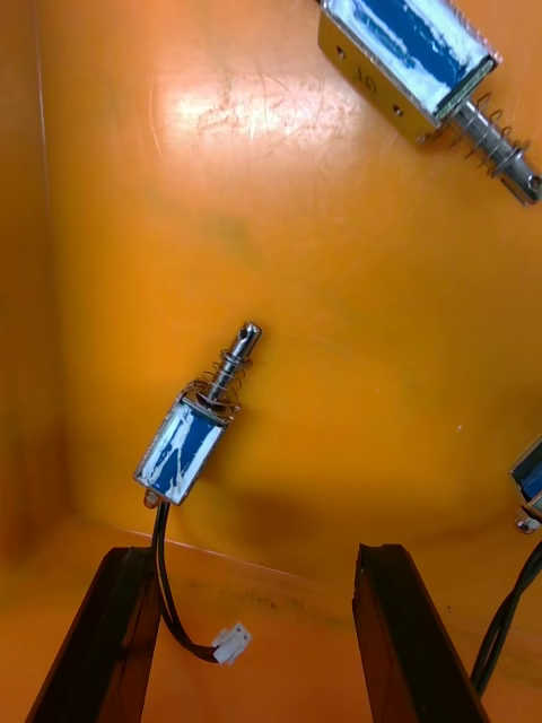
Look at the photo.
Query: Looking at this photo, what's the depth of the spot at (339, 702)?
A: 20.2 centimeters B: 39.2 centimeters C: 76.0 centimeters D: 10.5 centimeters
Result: D
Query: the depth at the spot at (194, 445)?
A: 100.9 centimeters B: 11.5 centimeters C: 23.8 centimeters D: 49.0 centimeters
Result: B
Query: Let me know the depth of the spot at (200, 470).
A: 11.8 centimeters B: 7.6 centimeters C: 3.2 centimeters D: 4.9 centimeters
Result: A
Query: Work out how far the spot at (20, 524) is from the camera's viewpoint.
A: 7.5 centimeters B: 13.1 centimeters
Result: B
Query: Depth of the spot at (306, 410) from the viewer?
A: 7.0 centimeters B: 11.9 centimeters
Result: B
